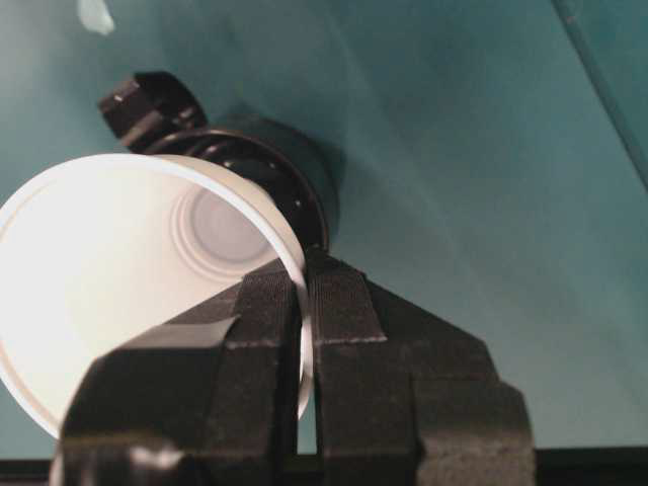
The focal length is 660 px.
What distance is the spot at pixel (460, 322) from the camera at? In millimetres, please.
285 millimeters

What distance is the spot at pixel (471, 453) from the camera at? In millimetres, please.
66 millimeters

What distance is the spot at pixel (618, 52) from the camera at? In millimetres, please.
248 millimeters

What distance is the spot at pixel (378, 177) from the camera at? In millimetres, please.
271 millimeters

